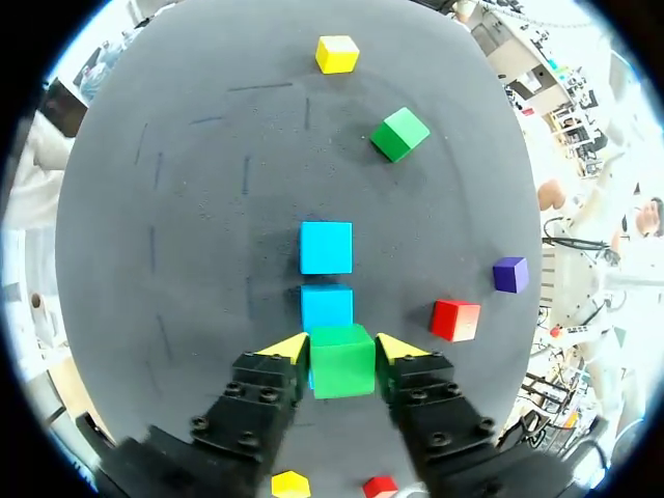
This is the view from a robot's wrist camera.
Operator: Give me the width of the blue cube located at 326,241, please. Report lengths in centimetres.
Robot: 3.0
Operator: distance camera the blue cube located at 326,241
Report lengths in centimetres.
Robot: 12.6
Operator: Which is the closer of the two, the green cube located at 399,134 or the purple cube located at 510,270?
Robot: green cube
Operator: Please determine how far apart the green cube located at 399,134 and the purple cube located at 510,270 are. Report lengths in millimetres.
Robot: 168
